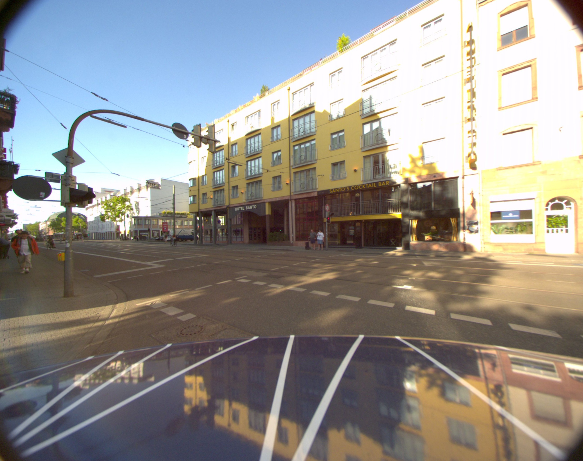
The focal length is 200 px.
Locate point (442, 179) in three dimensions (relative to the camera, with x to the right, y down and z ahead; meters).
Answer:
(10.01, -3.57, 13.70)

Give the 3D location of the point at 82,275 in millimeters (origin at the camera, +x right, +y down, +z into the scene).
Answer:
(-9630, 1942, 9385)

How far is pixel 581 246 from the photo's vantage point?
1046cm

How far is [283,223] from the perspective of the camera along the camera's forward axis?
29939 mm

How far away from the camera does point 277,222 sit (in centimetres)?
3088

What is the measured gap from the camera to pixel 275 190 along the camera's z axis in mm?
22460

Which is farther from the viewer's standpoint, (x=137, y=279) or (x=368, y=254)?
(x=368, y=254)

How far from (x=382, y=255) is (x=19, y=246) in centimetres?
1750

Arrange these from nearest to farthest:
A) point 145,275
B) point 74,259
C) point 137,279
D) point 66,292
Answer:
point 66,292, point 137,279, point 145,275, point 74,259

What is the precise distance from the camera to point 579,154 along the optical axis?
10.5m

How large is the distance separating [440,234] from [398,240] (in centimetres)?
439

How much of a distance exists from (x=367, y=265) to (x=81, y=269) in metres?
14.8

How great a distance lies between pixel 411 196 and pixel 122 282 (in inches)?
690

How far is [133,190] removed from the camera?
230ft

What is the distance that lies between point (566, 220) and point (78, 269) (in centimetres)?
2647

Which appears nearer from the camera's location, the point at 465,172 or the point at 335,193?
the point at 465,172

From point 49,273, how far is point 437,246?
69.5ft

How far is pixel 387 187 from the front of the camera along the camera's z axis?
15.8 m

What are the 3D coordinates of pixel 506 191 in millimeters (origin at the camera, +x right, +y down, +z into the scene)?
(12582, -2406, 12064)

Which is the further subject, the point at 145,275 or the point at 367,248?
the point at 367,248

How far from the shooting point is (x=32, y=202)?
15.8 feet

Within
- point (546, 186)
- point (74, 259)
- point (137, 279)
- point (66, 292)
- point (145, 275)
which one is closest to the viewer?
point (66, 292)

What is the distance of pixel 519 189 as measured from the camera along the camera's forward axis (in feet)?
38.5
